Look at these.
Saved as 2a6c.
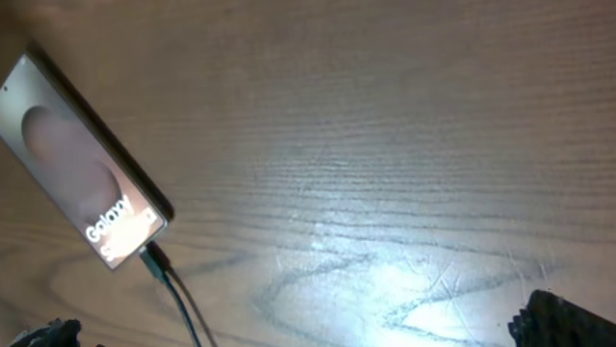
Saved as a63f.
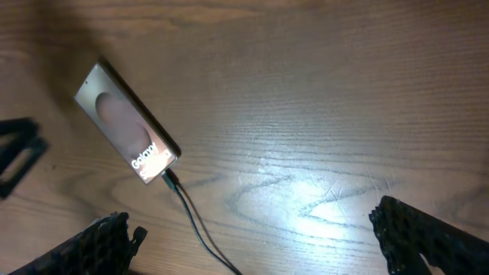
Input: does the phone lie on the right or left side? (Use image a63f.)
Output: Left
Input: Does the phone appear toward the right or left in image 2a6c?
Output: Left
